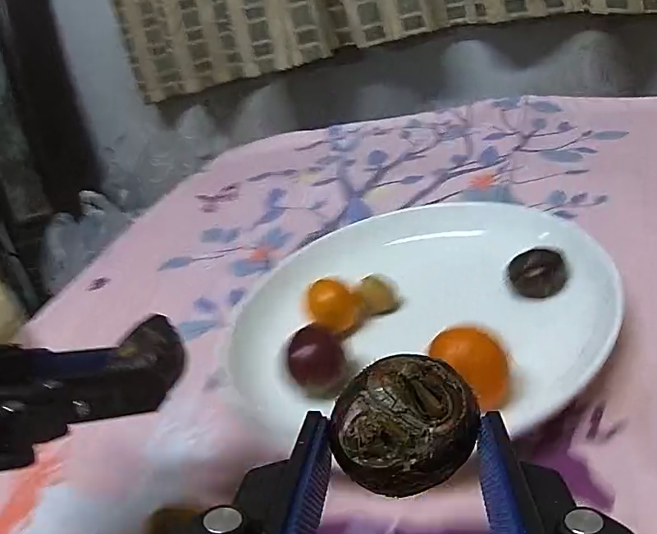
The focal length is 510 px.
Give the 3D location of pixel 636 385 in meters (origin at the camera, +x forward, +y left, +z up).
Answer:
(0.228, -0.162, -0.063)

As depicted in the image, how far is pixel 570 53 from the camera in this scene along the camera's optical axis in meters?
0.917

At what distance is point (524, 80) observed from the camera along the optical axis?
995mm

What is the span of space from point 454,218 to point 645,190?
18.1cm

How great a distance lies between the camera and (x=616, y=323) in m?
0.229

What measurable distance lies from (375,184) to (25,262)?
5.989 feet

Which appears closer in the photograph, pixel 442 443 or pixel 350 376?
pixel 442 443

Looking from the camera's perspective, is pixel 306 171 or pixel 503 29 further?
pixel 503 29

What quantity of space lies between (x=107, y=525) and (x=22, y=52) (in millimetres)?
1576

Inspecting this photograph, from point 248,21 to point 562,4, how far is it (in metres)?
0.664

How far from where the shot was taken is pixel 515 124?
56.0cm

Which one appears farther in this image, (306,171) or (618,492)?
(306,171)

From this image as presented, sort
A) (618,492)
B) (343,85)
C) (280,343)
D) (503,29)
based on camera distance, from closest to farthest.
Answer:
(618,492) < (280,343) < (503,29) < (343,85)

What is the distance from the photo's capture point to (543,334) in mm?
284

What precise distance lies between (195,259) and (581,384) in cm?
42.2

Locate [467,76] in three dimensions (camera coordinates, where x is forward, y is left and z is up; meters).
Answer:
(1.043, -0.298, 0.429)

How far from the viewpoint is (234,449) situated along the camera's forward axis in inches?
11.48

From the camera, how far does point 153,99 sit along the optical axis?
133.0 centimetres

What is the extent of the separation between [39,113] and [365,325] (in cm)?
154.0

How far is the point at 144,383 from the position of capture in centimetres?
18.8

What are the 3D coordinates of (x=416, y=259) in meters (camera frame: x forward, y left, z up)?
(0.391, -0.068, 0.006)

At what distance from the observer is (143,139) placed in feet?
5.028

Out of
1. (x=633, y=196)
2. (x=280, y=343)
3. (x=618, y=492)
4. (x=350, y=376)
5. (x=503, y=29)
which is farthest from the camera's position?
(x=503, y=29)
